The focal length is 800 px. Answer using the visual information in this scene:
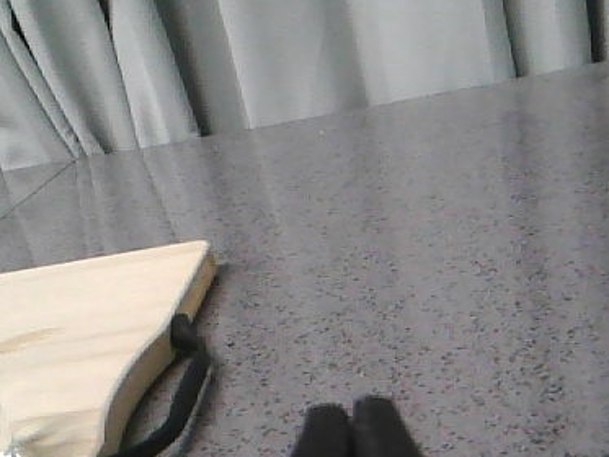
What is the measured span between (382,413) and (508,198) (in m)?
0.355

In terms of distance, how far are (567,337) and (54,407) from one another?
0.637 feet

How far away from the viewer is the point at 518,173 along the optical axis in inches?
18.81

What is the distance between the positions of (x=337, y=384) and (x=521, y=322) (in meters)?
0.079

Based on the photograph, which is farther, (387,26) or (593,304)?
(387,26)

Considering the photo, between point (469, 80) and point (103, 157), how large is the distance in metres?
0.345

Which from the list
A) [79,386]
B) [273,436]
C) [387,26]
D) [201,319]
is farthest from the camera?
[387,26]

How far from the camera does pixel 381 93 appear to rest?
740mm

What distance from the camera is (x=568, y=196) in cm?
42.7

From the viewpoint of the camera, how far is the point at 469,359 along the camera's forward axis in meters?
0.299

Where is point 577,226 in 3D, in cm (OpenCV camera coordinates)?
(13.5, -0.1, 38.9)

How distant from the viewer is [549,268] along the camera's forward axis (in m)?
0.353

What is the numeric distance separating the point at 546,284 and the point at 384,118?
35.7cm

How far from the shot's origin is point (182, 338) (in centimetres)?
34.8

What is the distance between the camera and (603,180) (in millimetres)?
436

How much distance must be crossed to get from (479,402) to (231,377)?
0.106 metres

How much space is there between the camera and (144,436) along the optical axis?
303 millimetres

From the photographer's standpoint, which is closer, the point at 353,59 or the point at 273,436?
the point at 273,436

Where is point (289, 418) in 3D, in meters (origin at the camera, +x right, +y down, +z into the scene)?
(-0.005, 0.069, 0.291)

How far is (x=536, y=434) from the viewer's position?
9.87 inches

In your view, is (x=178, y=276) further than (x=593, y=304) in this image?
Yes

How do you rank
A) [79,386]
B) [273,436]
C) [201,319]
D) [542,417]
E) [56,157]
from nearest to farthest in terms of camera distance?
1. [542,417]
2. [273,436]
3. [79,386]
4. [201,319]
5. [56,157]

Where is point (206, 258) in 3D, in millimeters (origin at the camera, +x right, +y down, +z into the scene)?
(-51, 16, 420)
